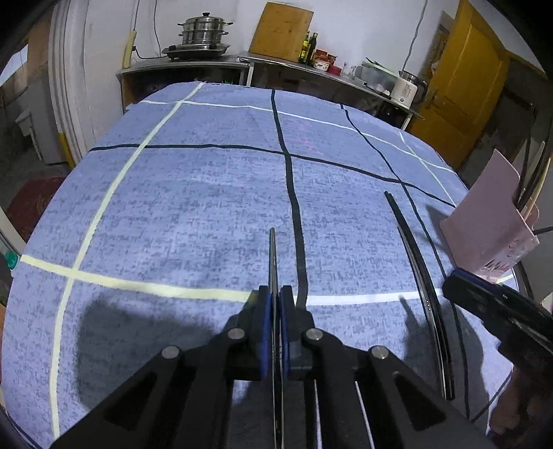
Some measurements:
Operator: From where the camera sits, does the steel counter at pixel 311,69 lie nearer than the blue checked tablecloth at pixel 194,207?
Robot: No.
Operator: Check whether the distance from the camera to the point at 371,209 is below 30 centimetres.
Robot: Yes.
Operator: Say the depth of the point at 113,135.
Robot: 19.3 centimetres.
Operator: Say the depth of the thin metal chopstick at pixel 272,255.
Robot: 14.4 centimetres.
